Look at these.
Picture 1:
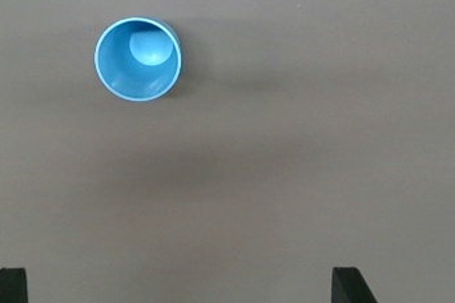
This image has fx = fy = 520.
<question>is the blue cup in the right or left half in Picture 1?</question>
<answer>left</answer>
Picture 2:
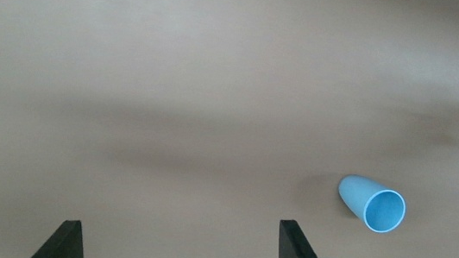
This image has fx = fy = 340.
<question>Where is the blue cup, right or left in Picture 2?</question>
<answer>right</answer>
